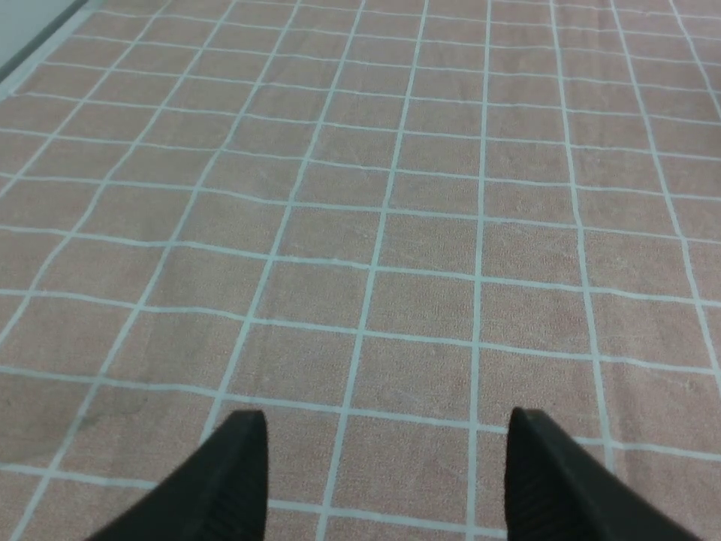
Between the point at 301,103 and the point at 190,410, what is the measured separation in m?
0.221

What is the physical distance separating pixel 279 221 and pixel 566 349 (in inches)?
5.74

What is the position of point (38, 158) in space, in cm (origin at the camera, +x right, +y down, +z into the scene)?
(-17.1, -6.0, 36.4)

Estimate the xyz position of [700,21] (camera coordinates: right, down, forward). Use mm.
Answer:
(244, -179, 490)

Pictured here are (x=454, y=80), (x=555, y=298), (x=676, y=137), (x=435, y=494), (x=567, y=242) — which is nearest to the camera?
(x=435, y=494)

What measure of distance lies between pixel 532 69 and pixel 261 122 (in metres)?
0.180

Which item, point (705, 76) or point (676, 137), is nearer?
point (676, 137)

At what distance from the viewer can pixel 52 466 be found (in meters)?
0.233

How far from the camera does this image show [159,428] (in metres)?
0.244

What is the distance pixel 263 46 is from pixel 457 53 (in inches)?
5.13

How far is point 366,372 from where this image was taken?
0.263m

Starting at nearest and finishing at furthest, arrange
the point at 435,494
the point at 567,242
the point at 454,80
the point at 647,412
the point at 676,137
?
the point at 435,494 → the point at 647,412 → the point at 567,242 → the point at 676,137 → the point at 454,80

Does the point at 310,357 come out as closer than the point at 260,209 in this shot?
Yes

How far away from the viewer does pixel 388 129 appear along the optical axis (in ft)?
1.274

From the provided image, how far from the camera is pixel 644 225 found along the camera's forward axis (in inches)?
12.90

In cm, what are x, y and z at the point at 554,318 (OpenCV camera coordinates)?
(8.1, 2.0, 28.4)

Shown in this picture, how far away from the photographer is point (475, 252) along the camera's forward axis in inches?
12.35

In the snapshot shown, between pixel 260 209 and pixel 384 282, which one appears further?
pixel 260 209

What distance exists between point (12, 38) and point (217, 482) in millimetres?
484

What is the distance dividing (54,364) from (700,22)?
0.478 meters

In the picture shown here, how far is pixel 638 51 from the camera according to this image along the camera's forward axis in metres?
0.458

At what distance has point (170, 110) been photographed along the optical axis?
1.316 feet

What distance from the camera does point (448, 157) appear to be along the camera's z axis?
0.369 meters
